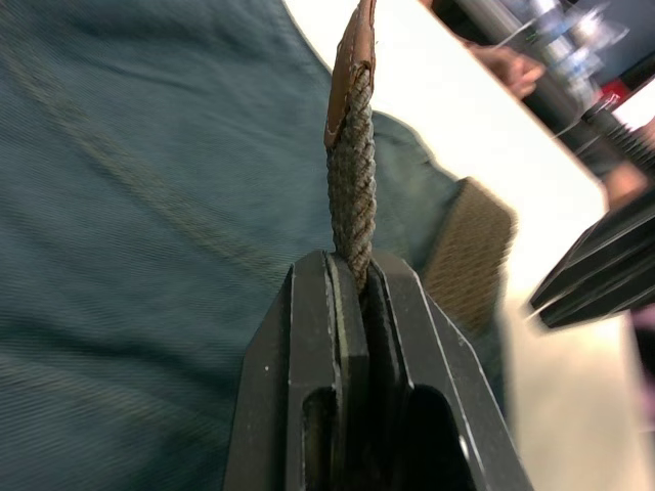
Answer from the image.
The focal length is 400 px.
**How far is the spot at pixel x=227, y=43 located from the spot at pixel x=224, y=144?
[A] 67 mm [B] 32 mm**
A

**Which one is less deep in the scene, the spot at pixel x=397, y=161 or the spot at pixel x=227, y=43?
[A] the spot at pixel x=397, y=161 [B] the spot at pixel x=227, y=43**
B

**How far is the spot at pixel x=206, y=207 from the spot at pixel x=20, y=201?
[A] 57 mm [B] 40 mm**
A

**What distance is the spot at pixel x=395, y=205 from the camera at?
[A] 479 mm [B] 243 mm [C] 123 mm**
B

**Compare the depth of the spot at pixel x=206, y=207 and the spot at pixel x=20, y=201; which is closer to the camera?
[A] the spot at pixel x=206, y=207 [B] the spot at pixel x=20, y=201**
B

**What's the distance to the spot at pixel x=224, y=144 from the camera position?
[A] 176 mm [B] 281 mm**
A

